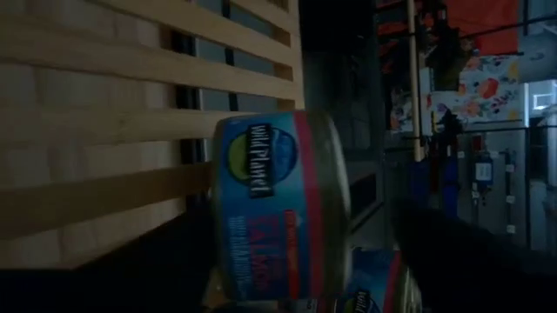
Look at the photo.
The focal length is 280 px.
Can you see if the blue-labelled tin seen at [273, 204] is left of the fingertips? yes
